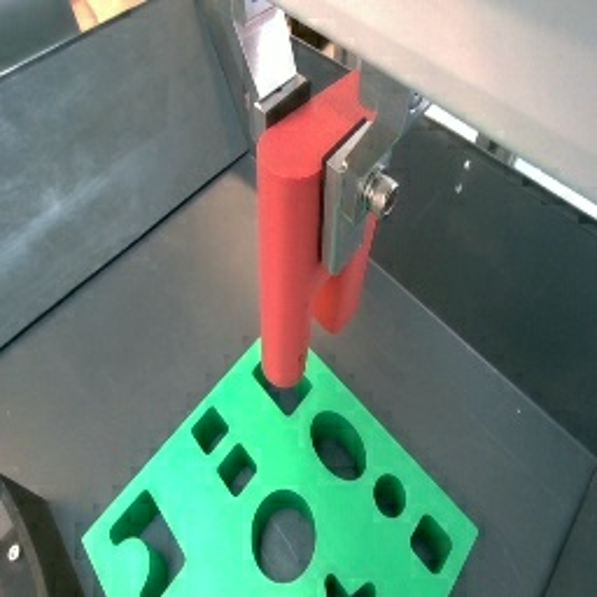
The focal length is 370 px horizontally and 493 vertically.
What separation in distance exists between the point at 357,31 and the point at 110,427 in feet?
1.328

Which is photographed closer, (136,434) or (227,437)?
(227,437)

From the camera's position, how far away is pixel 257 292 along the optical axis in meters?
0.467

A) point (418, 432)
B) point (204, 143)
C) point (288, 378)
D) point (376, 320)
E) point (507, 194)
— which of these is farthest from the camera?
point (204, 143)

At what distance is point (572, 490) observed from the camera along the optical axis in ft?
1.135

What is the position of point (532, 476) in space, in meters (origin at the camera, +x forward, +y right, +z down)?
(0.353, 0.236, 0.131)

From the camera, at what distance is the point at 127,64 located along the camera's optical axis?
0.469 metres

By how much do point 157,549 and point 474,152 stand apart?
41.3cm

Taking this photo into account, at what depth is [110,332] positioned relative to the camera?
1.470 feet

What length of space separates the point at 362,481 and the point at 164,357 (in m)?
0.251

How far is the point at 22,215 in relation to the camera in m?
0.430

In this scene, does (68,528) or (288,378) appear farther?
(68,528)

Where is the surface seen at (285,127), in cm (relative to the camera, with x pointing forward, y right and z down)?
(12.5, -0.2, -4.4)

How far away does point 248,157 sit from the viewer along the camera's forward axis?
59.4 centimetres

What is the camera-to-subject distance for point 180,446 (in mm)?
330

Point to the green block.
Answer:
(208, 502)

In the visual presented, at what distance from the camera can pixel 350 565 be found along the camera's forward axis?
0.281 metres
